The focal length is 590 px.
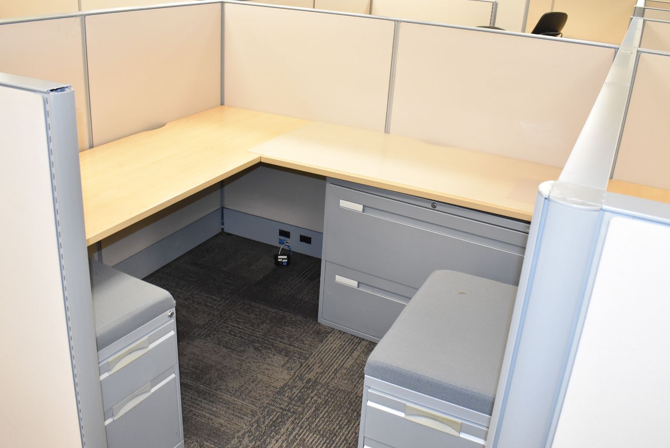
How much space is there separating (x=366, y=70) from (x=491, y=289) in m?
1.16

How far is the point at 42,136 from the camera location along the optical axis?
3.34 ft

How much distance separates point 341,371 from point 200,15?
4.98 feet

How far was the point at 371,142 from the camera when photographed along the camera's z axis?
230cm

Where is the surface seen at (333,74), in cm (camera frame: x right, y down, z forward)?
(-1, -62, 243)

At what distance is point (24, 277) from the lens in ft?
3.85

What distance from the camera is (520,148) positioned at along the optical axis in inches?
86.8

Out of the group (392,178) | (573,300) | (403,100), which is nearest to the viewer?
(573,300)

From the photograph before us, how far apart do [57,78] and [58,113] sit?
3.13 ft

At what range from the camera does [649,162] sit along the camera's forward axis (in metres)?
2.02

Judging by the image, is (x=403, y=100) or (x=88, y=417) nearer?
(x=88, y=417)

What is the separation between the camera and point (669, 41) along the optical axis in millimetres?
3015

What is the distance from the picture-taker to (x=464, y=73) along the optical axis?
87.0 inches

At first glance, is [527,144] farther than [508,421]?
Yes

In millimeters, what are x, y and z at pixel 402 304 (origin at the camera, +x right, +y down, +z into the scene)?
(246, 290, 2159)

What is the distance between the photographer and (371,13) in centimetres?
402

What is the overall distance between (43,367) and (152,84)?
50.8 inches

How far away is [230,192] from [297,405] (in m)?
1.31

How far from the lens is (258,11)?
8.15 feet

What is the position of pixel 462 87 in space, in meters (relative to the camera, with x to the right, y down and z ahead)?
(0.48, -0.51, 2.23)

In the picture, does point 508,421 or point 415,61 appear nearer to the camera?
point 508,421

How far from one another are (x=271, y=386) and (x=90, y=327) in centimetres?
90

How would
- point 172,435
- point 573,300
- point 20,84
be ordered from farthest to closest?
point 172,435
point 20,84
point 573,300
